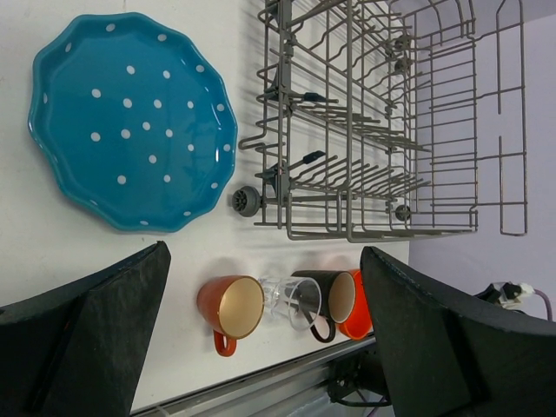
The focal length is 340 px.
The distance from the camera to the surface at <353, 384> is 60.3 centimeters.
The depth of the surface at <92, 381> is 9.0 centimeters.
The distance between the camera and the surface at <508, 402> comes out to 5.8 centimeters.
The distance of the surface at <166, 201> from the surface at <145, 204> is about 2.2 centimeters.
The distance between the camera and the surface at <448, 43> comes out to 84.8 centimeters.
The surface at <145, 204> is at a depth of 32.0 centimeters.
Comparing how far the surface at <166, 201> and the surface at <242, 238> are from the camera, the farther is the surface at <242, 238>.
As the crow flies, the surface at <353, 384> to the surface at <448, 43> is 82.8 centimeters.
